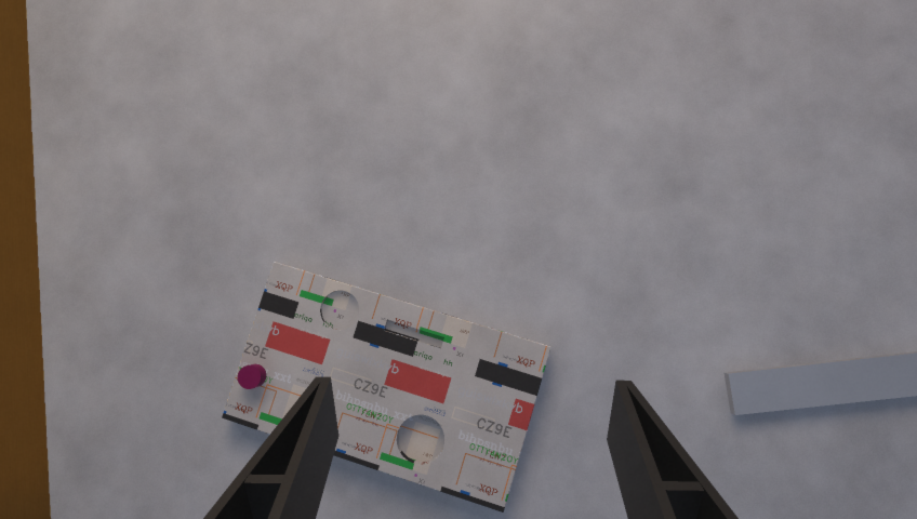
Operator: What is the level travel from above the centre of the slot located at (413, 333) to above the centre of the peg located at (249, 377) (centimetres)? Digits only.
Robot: 11
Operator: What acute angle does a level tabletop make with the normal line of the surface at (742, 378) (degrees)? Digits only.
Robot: 89
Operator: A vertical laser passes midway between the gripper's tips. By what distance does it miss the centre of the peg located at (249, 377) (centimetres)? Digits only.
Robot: 16
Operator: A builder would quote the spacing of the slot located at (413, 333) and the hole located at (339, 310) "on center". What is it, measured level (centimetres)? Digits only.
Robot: 5
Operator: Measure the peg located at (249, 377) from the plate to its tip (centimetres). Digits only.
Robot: 1
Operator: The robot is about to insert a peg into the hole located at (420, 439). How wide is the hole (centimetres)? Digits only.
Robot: 3
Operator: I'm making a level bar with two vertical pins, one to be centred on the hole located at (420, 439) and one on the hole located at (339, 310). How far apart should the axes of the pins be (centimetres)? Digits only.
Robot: 10
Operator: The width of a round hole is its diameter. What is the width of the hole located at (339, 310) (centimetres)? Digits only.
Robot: 3
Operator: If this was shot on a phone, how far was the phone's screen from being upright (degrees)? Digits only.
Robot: 83
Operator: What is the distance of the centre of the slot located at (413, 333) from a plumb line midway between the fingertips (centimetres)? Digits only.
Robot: 5
